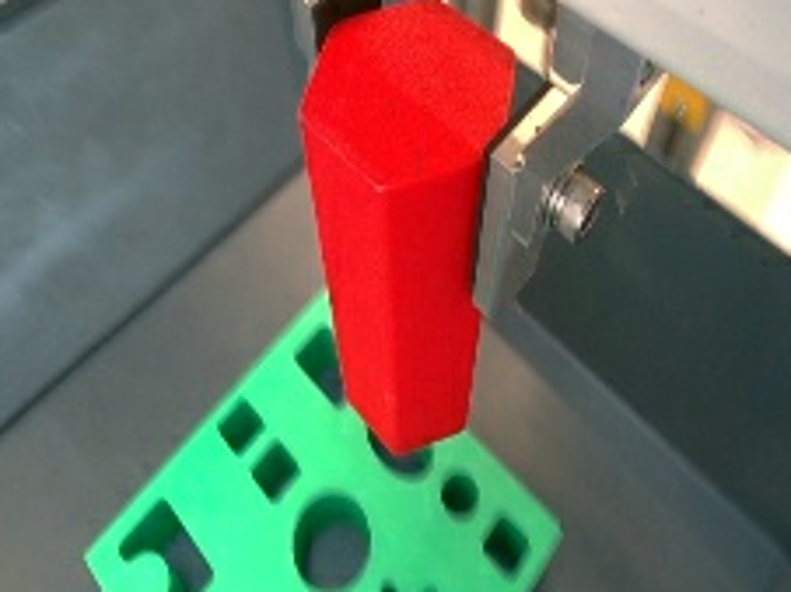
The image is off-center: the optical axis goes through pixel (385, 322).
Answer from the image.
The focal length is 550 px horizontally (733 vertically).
Q1. Suppose the camera sits at the origin with axes x right, y down, z forward. Where, in cm, is the red peg?
A1. (0.4, -3.7, 12.5)

